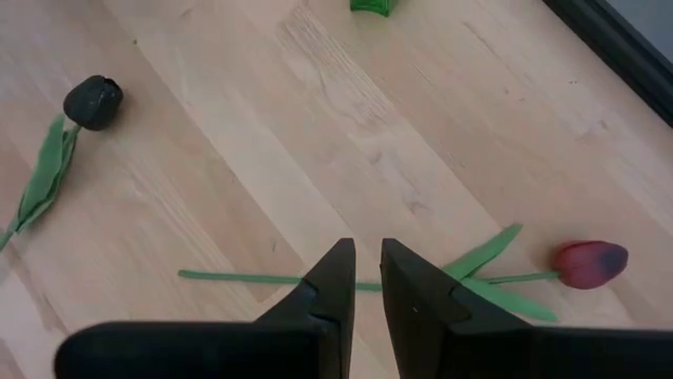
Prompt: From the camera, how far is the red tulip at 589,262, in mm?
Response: 235 mm

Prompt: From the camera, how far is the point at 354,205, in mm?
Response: 278 mm

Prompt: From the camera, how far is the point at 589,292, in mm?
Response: 260 mm

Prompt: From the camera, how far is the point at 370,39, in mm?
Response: 296 mm

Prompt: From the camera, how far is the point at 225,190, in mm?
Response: 286 mm

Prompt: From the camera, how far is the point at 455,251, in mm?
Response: 269 mm

